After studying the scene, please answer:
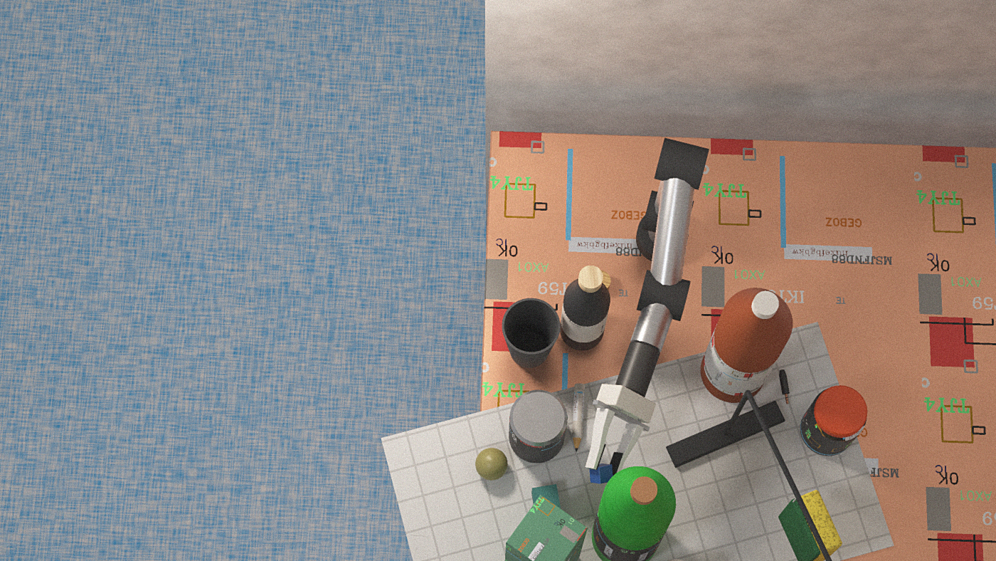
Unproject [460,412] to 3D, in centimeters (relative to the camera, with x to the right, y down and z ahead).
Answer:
(-6.7, 23.7, 332.5)

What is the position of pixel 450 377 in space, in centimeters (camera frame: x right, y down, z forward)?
(-8.6, 17.6, 334.5)

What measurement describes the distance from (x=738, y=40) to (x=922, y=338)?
47.6 cm

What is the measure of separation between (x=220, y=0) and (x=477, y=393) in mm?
927

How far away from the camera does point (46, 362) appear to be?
3.350 m

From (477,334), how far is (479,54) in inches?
21.99

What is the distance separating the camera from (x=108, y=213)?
3.438 metres

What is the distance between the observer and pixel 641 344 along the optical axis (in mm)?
2315

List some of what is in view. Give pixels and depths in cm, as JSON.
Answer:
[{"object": "bottle", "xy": [585, 310], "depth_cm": 234.5}, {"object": "plug", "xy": [784, 384], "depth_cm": 246.9}]

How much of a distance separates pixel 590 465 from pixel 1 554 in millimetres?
1399

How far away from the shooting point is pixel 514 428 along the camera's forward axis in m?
2.348

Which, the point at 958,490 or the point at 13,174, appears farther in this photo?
the point at 13,174

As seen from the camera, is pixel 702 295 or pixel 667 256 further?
pixel 702 295

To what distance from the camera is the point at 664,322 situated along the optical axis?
2.325m

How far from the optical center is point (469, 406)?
131.05 inches

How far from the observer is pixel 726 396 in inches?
96.42

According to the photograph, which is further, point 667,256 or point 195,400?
point 195,400

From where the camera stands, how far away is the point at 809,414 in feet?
7.804
